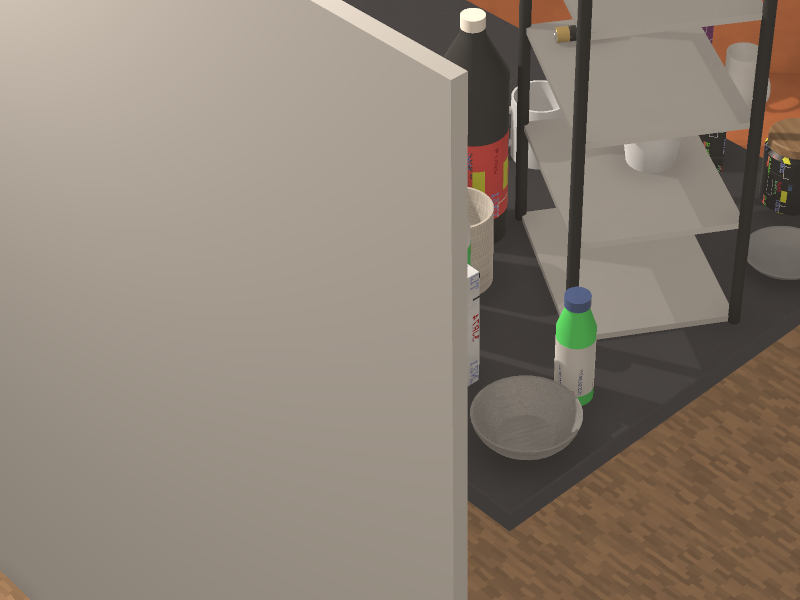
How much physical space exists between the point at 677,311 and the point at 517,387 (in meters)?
0.25

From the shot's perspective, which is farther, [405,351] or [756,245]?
[756,245]

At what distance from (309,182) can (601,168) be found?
0.53m

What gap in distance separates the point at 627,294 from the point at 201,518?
610 millimetres

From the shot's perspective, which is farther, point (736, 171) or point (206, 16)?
point (736, 171)

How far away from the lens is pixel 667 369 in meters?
2.25

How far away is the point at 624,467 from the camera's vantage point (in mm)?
3348

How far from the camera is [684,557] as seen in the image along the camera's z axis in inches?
125.38

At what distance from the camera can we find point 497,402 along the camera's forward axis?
218.3 cm

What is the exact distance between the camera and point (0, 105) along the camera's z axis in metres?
2.36

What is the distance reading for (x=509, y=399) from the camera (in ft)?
7.18

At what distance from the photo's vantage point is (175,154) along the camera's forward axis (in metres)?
2.08

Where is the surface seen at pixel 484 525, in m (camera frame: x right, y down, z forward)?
(0.141, 0.376, 3.250)

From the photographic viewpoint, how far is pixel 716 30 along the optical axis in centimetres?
363.9

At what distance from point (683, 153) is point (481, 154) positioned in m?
0.24

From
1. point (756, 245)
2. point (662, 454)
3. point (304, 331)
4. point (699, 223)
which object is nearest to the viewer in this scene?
point (304, 331)

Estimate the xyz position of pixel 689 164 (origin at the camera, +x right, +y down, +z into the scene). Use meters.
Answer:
(0.342, -0.160, 2.305)
